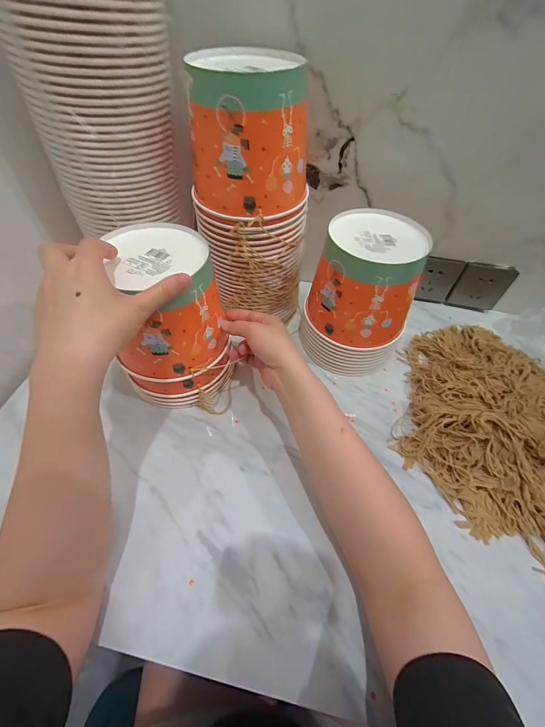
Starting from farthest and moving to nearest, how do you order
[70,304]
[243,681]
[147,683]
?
[147,683], [243,681], [70,304]

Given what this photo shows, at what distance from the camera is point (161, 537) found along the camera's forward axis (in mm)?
349

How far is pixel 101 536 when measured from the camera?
289mm

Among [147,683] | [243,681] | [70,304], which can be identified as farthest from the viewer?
[147,683]

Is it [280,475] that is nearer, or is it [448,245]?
[280,475]

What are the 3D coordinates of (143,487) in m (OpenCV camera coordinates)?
(-0.163, 0.157, 0.380)

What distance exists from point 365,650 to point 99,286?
0.423m

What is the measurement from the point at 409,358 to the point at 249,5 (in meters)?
0.507

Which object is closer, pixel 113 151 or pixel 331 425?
pixel 331 425

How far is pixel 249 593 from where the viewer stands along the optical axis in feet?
1.053

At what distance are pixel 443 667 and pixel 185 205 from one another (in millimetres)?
567

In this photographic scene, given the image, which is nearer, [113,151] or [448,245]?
[113,151]

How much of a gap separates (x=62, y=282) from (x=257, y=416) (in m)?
0.287

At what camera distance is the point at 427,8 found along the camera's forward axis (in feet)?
1.078

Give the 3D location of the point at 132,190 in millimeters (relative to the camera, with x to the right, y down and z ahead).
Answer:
(-184, -227, 396)

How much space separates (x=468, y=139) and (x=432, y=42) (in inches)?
4.68

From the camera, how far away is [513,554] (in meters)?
0.348

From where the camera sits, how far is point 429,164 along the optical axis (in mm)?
427

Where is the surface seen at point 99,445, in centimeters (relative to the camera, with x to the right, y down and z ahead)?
(-15.7, 7.5, 27.4)

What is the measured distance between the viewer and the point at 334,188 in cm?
48.4

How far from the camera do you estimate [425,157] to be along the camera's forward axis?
0.423m

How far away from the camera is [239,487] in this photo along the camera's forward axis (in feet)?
1.263

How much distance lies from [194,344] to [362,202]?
35.8 centimetres
